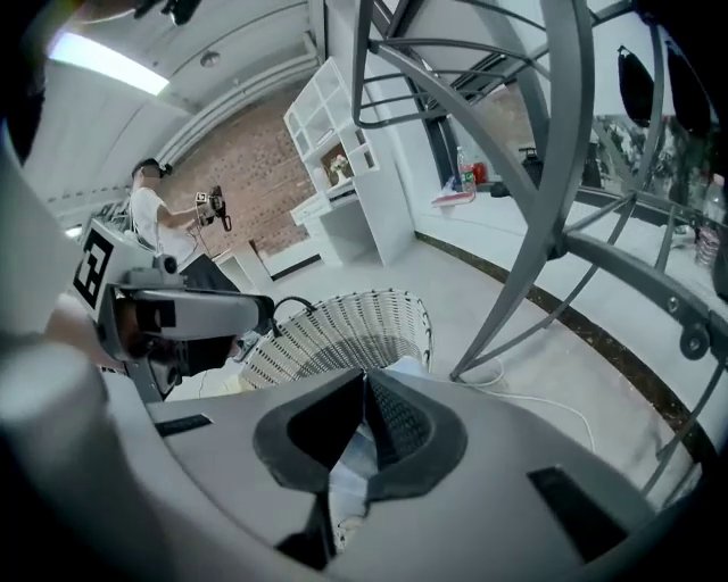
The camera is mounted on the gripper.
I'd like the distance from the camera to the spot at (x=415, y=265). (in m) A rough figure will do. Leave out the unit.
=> 1.27
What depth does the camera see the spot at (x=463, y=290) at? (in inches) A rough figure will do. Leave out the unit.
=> 34
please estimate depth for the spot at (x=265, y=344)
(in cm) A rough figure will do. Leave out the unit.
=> 38
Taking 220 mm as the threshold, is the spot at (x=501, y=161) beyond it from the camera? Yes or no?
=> no
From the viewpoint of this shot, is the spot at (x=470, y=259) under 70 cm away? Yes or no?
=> no
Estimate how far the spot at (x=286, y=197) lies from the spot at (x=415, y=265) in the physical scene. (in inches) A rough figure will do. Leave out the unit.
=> 79
